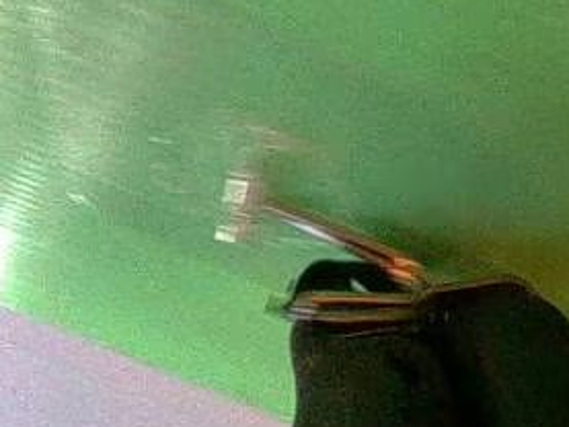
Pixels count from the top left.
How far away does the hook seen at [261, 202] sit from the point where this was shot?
3.7 inches.
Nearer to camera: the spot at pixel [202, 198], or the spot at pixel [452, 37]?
The spot at pixel [452, 37].
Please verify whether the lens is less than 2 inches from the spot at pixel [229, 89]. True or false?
False.
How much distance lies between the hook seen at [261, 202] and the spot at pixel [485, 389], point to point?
1.4 inches.
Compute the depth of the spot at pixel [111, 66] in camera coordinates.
3.3 inches.
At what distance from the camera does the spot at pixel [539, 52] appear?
2.6 inches.
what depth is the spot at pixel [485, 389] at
2.7 inches.
